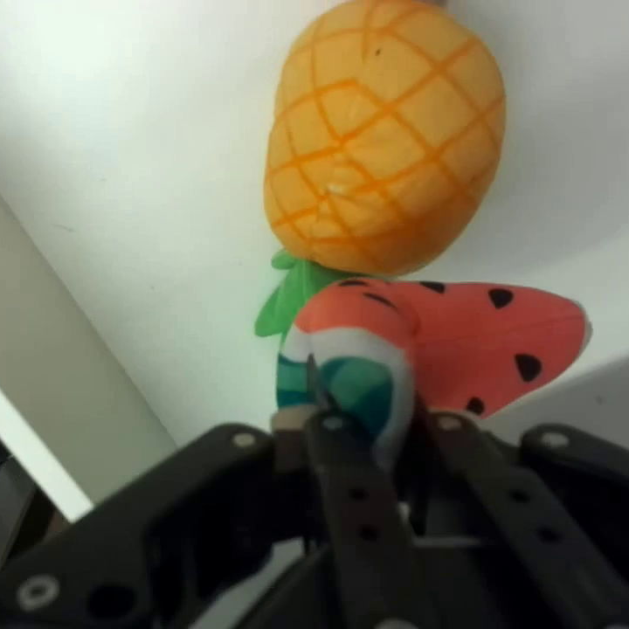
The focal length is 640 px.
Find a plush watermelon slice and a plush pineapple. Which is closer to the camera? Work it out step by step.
Plush watermelon slice: at (501, 342), depth ~ 16.8 cm
Plush pineapple: at (387, 141), depth ~ 20.7 cm
Depths: 16.8 < 20.7
Closer to the camera: plush watermelon slice
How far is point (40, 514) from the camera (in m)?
0.436
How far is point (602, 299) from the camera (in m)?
0.298
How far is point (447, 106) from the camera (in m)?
0.205
